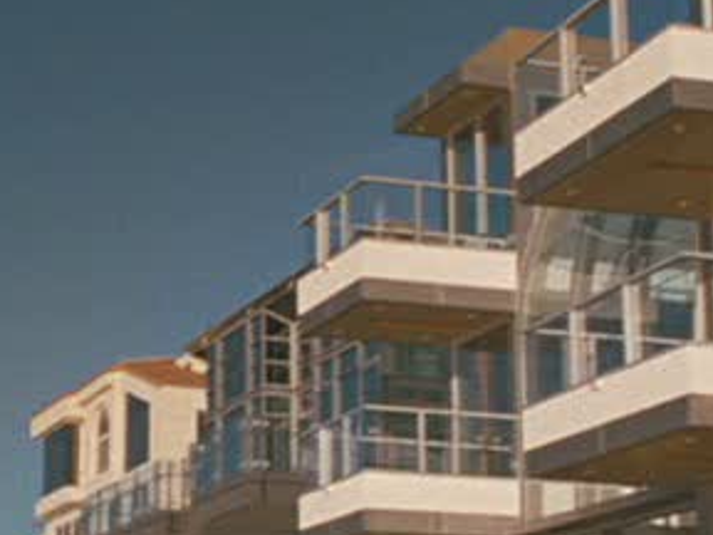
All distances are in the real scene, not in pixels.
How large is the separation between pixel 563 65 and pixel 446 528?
6.83 m

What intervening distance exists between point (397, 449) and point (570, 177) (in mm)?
5963

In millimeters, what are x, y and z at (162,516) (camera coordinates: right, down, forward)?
(-3393, 4366, 33755)

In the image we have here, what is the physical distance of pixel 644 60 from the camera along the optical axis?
20498mm

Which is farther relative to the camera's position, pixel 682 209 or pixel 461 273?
pixel 461 273

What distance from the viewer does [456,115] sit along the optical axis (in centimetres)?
2891

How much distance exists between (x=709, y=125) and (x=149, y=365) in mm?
27936

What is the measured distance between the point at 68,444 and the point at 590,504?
90.1ft

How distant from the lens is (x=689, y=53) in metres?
20.1

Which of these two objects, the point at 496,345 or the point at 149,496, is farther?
the point at 149,496

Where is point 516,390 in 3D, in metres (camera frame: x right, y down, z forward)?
(2.18, 1.70, 27.09)

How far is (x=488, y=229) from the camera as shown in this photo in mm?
28077

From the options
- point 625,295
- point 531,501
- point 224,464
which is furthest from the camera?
point 224,464

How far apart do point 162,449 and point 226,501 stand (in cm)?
1199

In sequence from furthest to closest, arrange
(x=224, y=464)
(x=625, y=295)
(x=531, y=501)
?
(x=224, y=464) → (x=531, y=501) → (x=625, y=295)

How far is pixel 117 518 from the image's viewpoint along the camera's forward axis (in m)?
35.7

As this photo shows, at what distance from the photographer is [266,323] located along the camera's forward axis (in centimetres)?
3604

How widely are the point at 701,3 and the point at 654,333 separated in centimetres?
349

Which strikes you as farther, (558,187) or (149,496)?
(149,496)

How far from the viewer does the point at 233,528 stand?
32.6 m

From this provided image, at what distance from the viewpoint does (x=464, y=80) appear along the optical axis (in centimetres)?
2818

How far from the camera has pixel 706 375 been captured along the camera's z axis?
62.5ft

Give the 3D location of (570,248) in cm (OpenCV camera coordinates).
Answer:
(280, -23, 2619)
